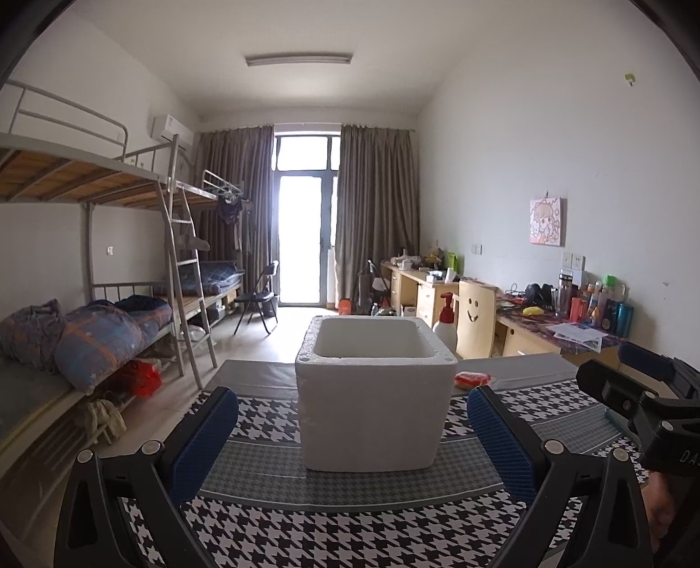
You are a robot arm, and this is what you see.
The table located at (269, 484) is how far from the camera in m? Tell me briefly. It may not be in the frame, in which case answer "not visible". I'd say 0.25 metres.
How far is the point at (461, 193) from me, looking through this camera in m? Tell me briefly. 2.53 metres from the camera.
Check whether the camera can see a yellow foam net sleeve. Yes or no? No
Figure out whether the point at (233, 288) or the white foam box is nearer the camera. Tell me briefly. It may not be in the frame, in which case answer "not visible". The white foam box, I think.
